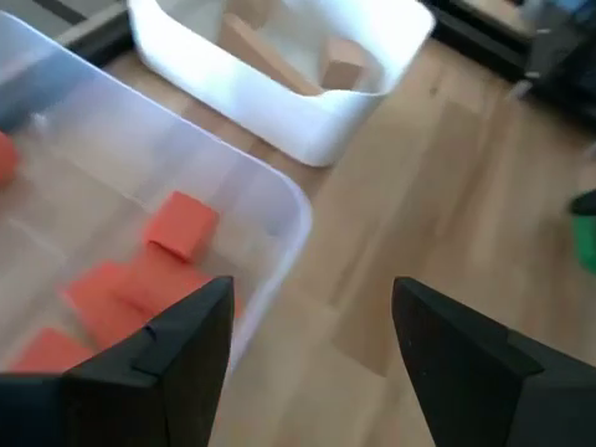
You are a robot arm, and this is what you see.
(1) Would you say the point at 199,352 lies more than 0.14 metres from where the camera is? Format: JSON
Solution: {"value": false}
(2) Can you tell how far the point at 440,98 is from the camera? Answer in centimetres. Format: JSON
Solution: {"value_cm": 39.1}
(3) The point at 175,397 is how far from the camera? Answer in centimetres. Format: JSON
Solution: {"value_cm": 6.1}
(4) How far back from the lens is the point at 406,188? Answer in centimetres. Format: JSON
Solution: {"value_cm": 31.7}
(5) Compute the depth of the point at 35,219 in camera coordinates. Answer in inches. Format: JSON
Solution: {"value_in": 8.6}
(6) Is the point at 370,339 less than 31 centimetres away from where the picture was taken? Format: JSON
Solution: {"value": true}
